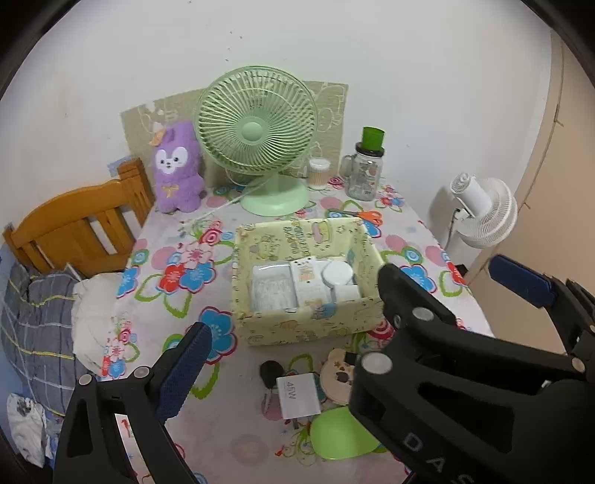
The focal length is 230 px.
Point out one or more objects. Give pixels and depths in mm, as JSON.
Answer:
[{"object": "green oval case", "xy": [340, 434], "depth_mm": 222}, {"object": "round bear-shaped case", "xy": [335, 376], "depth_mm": 275}, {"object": "black car key", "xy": [270, 371], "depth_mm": 283}, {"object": "yellow patterned box", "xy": [309, 324], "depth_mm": 262}]

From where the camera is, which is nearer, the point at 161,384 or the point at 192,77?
the point at 161,384

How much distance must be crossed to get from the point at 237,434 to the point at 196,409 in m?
0.07

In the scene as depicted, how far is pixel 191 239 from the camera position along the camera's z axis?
0.45 metres

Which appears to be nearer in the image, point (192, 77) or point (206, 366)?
point (206, 366)

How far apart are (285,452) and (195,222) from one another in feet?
1.61

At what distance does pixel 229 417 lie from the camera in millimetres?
236

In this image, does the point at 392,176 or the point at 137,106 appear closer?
the point at 137,106

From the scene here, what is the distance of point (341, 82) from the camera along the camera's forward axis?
0.45m

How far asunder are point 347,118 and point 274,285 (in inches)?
19.19

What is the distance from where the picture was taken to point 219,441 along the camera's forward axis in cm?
21.2

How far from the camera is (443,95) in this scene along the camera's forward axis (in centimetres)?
47.1

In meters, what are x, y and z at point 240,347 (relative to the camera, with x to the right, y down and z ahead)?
(-0.087, 0.126, 0.306)

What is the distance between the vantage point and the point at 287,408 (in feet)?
0.76

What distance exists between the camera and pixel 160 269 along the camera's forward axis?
394 mm

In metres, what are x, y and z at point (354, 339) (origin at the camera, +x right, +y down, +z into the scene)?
(0.080, 0.118, 0.321)

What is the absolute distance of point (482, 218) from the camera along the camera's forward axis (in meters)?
0.61

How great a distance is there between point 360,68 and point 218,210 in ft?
1.71
